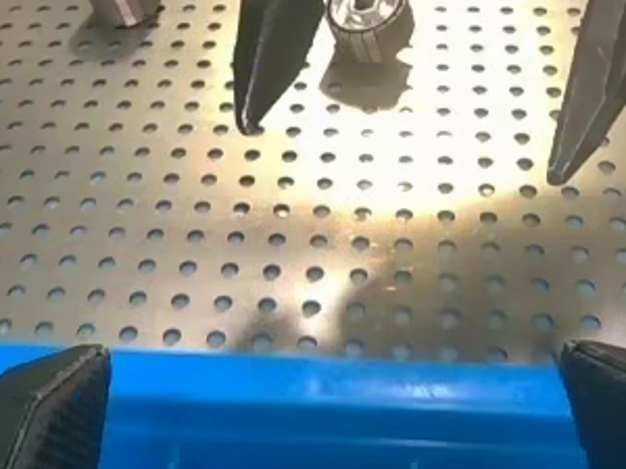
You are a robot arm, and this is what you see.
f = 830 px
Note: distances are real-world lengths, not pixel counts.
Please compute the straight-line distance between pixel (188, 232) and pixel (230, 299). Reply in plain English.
The distance of pixel (188, 232) from pixel (230, 299) is about 3.6 centimetres.

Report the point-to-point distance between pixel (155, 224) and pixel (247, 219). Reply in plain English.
Between pixel (155, 224) and pixel (247, 219), the distance is 3.5 centimetres.

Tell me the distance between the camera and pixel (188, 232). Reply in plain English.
The camera is separated from pixel (188, 232) by 30.3 centimetres.

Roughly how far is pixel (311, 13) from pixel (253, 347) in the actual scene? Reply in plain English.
As the crow flies, pixel (311, 13) to pixel (253, 347) is 10.7 centimetres.

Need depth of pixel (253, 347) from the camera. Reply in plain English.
The camera is separated from pixel (253, 347) by 26.8 centimetres.

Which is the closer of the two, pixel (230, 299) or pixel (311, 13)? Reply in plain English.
Of pixel (230, 299) and pixel (311, 13), the lower depth value goes to pixel (311, 13).

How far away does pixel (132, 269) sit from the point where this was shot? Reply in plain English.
The estimated depth of pixel (132, 269) from the camera is 29.2 centimetres.

